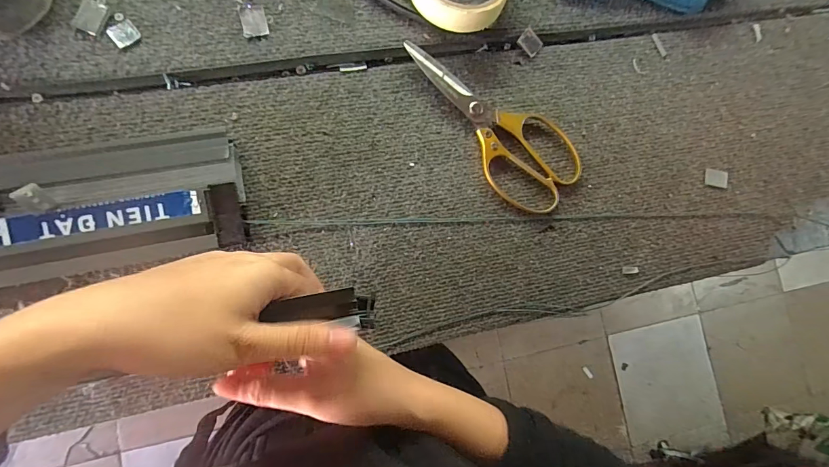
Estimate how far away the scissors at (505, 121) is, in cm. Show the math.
Edge pixels: (403, 41), (576, 182)
True size across the line of sight ≈ 20.6 cm
Size in the image = √((576 − 403)² + (182 − 41)²) = 223 px
Focal length ≈ 400 px
Depth = focal length × true size ÷ size in the image = 400 × 20.6 ÷ 223 = 37.0 cm
